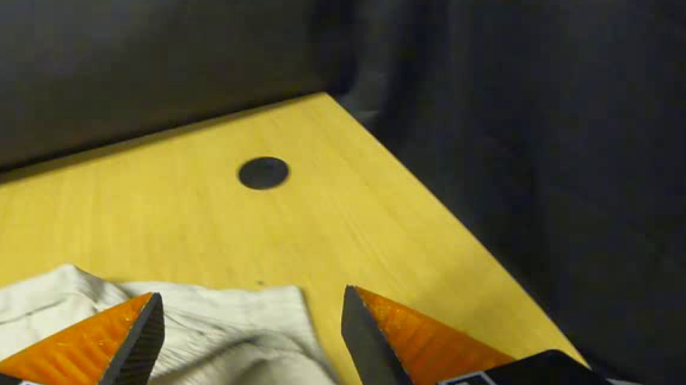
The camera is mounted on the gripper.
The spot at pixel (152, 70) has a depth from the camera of 36.4cm.
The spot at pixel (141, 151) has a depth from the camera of 42.4cm.
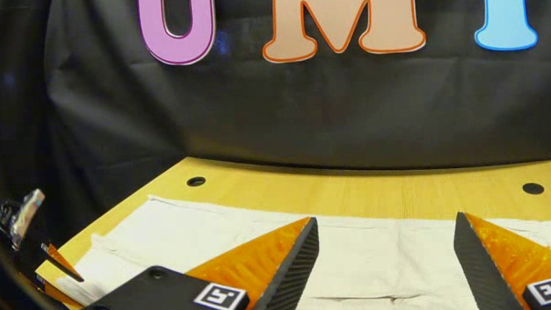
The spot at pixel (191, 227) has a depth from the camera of 58.4cm.
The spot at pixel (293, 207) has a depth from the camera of 62.9cm.
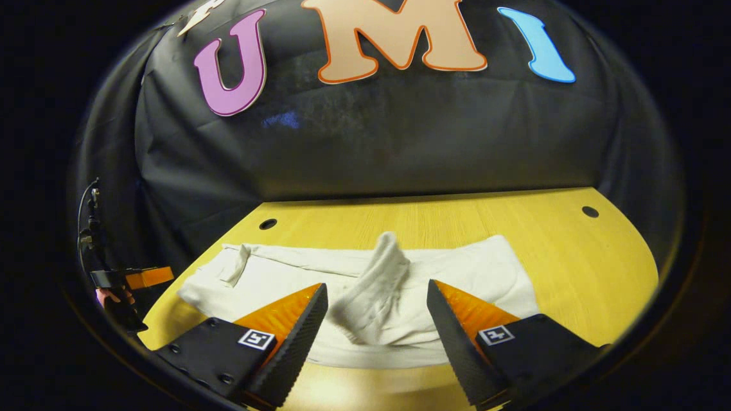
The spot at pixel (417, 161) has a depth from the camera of 43.6cm.
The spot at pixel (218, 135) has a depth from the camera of 41.0cm.
